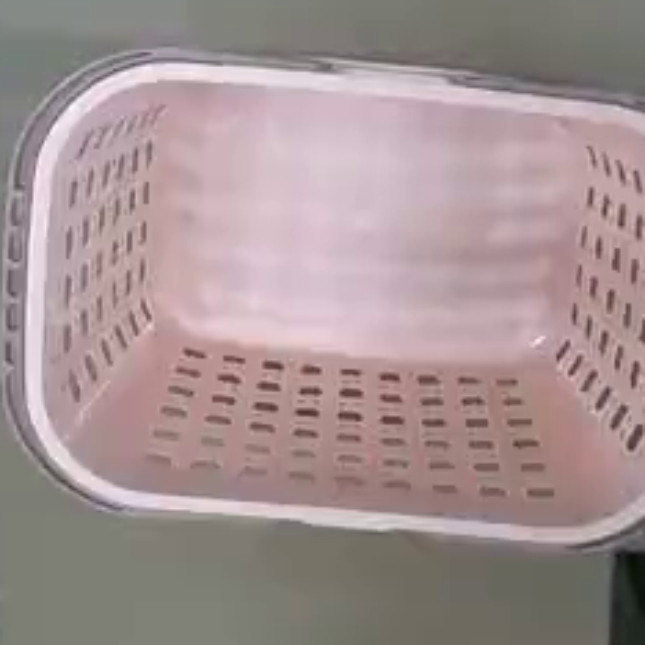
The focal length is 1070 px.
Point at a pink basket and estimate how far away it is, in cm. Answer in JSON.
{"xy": [321, 293], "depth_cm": 61.3}
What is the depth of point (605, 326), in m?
0.550
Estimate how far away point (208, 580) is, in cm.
65.7
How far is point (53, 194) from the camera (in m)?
0.433
